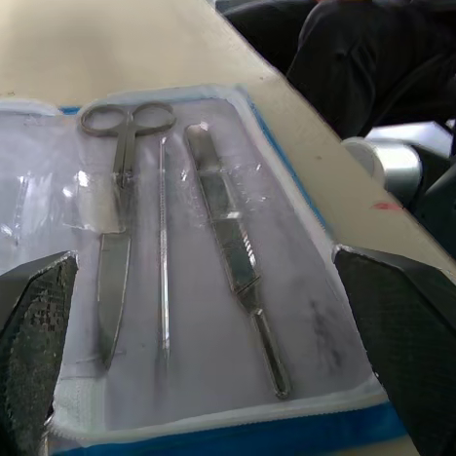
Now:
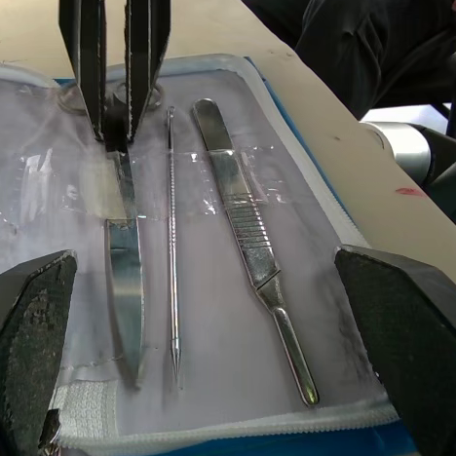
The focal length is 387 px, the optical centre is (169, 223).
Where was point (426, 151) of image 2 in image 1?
[416, 167]
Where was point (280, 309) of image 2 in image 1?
[258, 311]
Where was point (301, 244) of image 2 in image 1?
[280, 253]
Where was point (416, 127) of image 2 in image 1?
[410, 144]
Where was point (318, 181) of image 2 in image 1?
[298, 197]
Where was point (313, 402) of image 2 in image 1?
[285, 395]
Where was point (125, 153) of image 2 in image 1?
[120, 173]
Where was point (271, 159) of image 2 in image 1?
[256, 177]
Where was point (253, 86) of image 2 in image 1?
[242, 111]
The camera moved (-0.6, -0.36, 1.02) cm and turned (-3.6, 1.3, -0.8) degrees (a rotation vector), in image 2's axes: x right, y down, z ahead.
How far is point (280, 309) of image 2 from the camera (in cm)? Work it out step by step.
Same point in image 1: (258, 311)
Lens distortion: small
With the camera's turn undone = (258, 311) rotated by (3.6, -1.3, 0.8) degrees = (247, 287)
Disparity in x = 247 − 280 = -33 px
Pixels from centre = 247 − 169 = 78 px
Depth = (focal length × move right − pixels from centre × move ahead) ÷ disparity = (387 × (-0.6) − 78 × 1.02) ÷ (-33) = (-232.2 − 79.56) ÷ (-33) = -311.76 ÷ (-33) = 9.4 cm
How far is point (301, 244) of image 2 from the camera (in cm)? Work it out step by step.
Same point in image 1: (280, 253)
Lens distortion: small
With the camera's turn undone = (280, 253) rotated by (3.6, -1.3, 0.8) degrees = (270, 230)
Disparity in x = 270 − 301 = -31 px
Pixels from centre = 270 − 169 = 101 px
Depth = (focal length × move right − pixels from centre × move ahead) ÷ disparity = (387 × (-0.6) − 101 × 1.02) ÷ (-31) = (-232.2 − 103.02) ÷ (-31) = -335.22 ÷ (-31) = 10.8 cm
